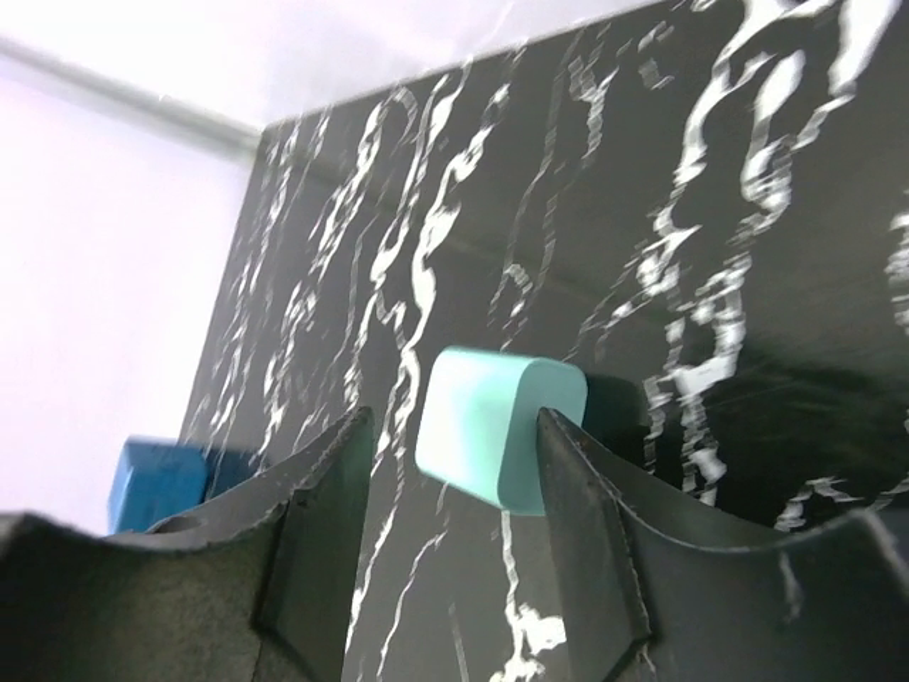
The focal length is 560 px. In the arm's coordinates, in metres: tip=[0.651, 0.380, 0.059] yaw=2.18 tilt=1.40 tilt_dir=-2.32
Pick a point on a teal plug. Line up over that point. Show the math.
Teal plug: at (497, 426)
Spot straight below the gripper: (484, 426)
Error right in the picture ≈ 0.005 m
Error up in the picture ≈ -0.001 m
Picture right, in the arm's axes = (cos(yaw), sin(yaw)) = (cos(2.18), sin(2.18)) = (-0.572, 0.820)
Picture up, in the arm's axes = (-sin(yaw), cos(yaw)) = (-0.820, -0.572)
Move = error right × picture right + error up × picture up = 0.005 × (-0.572, 0.820) + (-0.001) × (-0.820, -0.572) = (-0.002, 0.005) m
Goal = tip + move = (0.651, 0.380) + (-0.002, 0.005) = (0.649, 0.385) m
Length of the move = √((-0.002)² + 0.005²) = 0.005 m
Lined up already (within 0.02 m)? 0.005 < 0.02, so yes
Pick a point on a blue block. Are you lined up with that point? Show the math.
Blue block: at (156, 485)
Spot straight below the gripper: (484, 426)
Error right in the picture ≈ -0.370 m
Error up in the picture ≈ 0.036 m (measured parallel to the ground, though from here the point appears below the landing spot)
Picture right, in the arm's axes = (cos(yaw), sin(yaw)) = (cos(2.18), sin(2.18)) = (-0.572, 0.820)
Picture up, in the arm's axes = (-sin(yaw), cos(yaw)) = (-0.820, -0.572)
Move = error right × picture right + error up × picture up = -0.370 × (-0.572, 0.820) + 0.036 × (-0.820, -0.572) = (0.182, -0.324) m
Goal = tip + move = (0.651, 0.380) + (0.182, -0.324) = (0.833, 0.056) m
Length of the move = √(0.182² + (-0.324)²) = 0.372 m
Lined up (within 0.02 m)? 0.372 ≥ 0.02, so no
